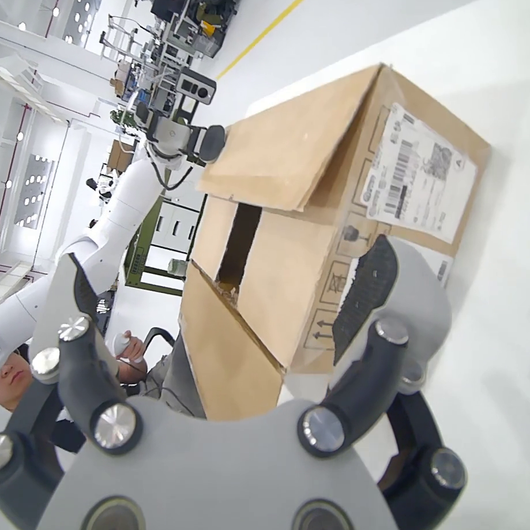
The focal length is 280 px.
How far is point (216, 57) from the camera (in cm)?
413.9
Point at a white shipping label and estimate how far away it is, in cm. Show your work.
Position in the image: (418, 168)
Opposite edges: (404, 228), (437, 133)
Apparent span = √((437 − 404)² + (228 − 133)²) = 101 px
Actual span ≈ 8.0 cm
Depth = focal length × actual span ÷ apparent span = 280 × 8.0 ÷ 101 = 22.2 cm
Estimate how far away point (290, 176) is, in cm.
22.8
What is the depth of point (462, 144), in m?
0.22
